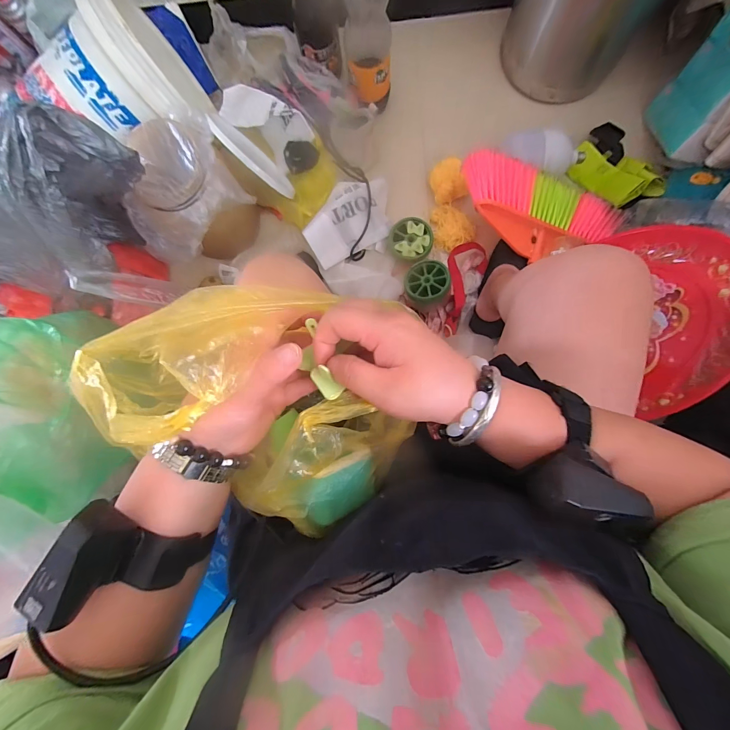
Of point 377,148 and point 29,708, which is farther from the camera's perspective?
point 377,148

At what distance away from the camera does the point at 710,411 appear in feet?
1.610

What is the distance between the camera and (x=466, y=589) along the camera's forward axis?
0.181m

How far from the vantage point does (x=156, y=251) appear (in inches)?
25.65

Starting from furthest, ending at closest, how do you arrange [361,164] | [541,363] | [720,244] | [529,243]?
[361,164] > [529,243] > [720,244] > [541,363]

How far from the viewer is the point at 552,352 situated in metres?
0.375

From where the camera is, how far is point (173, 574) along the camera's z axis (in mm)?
242

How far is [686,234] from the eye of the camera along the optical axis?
0.571 m

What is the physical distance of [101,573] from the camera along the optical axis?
207 mm

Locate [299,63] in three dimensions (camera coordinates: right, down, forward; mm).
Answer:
(-153, -707, 772)

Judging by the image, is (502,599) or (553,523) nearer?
(502,599)

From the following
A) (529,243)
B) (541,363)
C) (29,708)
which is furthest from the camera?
(529,243)

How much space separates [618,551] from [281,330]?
0.255m

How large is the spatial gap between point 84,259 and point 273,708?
26.59 inches

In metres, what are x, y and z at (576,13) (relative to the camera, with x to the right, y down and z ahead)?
(0.416, -0.691, 0.647)

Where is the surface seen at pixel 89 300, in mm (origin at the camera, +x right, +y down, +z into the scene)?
(-534, -126, 639)

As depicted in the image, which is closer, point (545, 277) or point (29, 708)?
point (29, 708)

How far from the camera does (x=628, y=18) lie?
0.655 meters

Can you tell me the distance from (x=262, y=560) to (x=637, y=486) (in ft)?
1.094

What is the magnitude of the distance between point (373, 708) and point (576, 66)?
1.098 metres

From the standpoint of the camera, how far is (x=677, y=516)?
0.212m

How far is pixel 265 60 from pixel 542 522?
44.42 inches

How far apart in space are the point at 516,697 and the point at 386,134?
1013 millimetres
